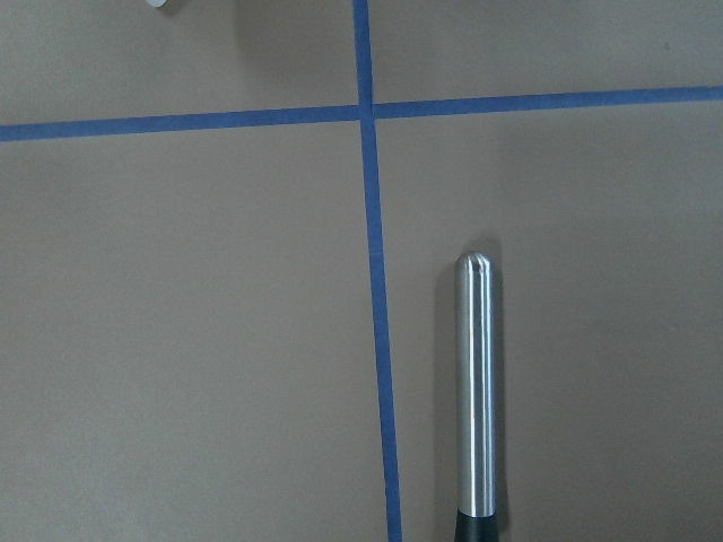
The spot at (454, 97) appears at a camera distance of 35 cm.
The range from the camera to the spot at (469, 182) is 35 cm.
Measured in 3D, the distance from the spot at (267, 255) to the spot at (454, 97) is 16 cm.
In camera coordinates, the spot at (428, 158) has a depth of 35 cm.
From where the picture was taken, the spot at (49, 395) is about 35 cm away.
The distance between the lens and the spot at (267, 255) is 35 cm.
